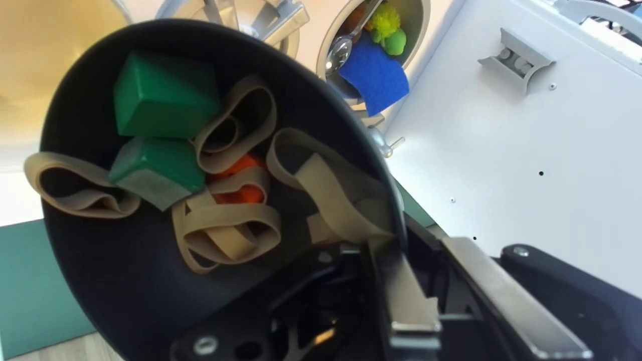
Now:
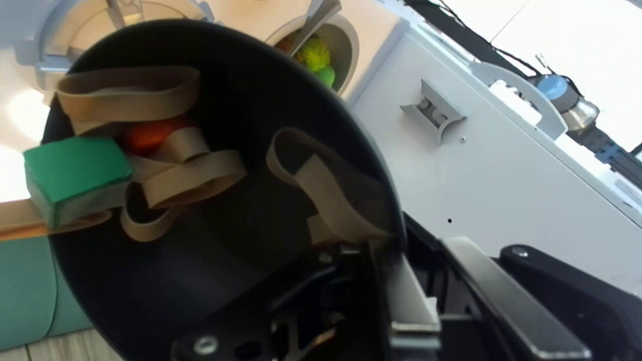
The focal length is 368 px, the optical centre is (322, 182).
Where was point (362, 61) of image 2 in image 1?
[434, 20]
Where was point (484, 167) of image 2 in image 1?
[578, 113]
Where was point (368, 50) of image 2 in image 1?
[439, 7]
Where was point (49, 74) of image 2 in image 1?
hidden
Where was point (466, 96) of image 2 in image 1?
[553, 39]
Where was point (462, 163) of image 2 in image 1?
[553, 112]
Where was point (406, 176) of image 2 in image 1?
[489, 133]
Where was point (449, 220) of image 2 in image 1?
[540, 173]
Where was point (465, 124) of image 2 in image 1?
[555, 69]
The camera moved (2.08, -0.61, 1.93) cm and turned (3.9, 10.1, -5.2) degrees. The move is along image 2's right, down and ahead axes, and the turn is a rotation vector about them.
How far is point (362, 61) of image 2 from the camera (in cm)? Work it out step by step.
Match in image 1: (434, 20)
Lens distortion: small
With the camera's turn undone = (434, 20) rotated by (-3.9, -10.1, 5.2) degrees = (376, 62)
Shift in x = 376 - 362 = 14 px
Pixels from centre = 376 - 322 = 54 px
Depth = (focal length * move right - pixels from centre * move ahead) / shift = (368 * 2.08 - 54 * 1.93) / 14 = (765.44 - 104.22) / 14 = 661.22 / 14 = 47.2 cm
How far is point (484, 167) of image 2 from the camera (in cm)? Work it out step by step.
Match in image 1: (578, 113)
Lens distortion: small
With the camera's turn undone = (578, 113) rotated by (-3.9, -10.1, 5.2) degrees = (493, 162)
Shift in x = 493 - 484 = 9 px, too small to triangulate
Estimated depth ~ 42.8 cm
